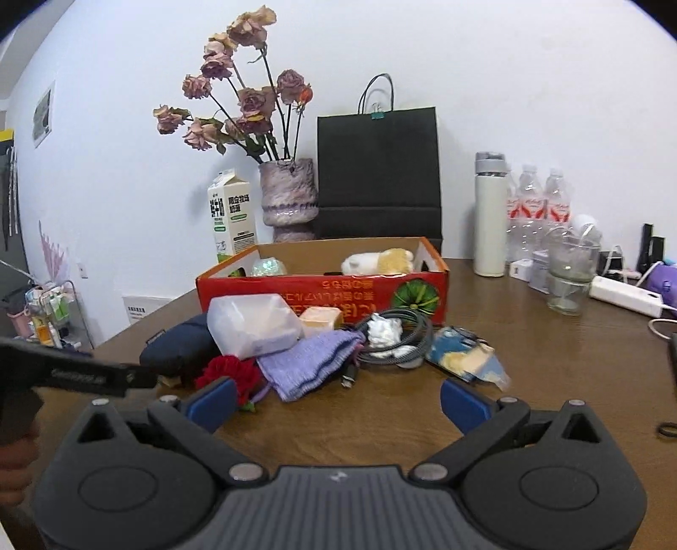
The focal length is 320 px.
Prompt: depth of the white-and-tan plush toy
Reply in plain English.
Response: I'd estimate 20.1in.

Prompt: Which is closest to the camera between the lilac knitted cloth and the peach-coloured block? Reply in plain English.
Response: It looks like the lilac knitted cloth is nearer.

Prompt: Which of these is closer to the viewer: the black paper bag or the blue-and-yellow wrapper? Reply in plain English.
Response: Should be the blue-and-yellow wrapper.

Prompt: Order the red cardboard box and the navy zip pouch by distance to the camera: which is closest? Reply in plain English.
Response: The navy zip pouch is closest.

Prompt: What distance separates the translucent plastic container at [250, 324] from the red cardboard box at [322, 292]? Reply in plain English.
Response: ~4.5in

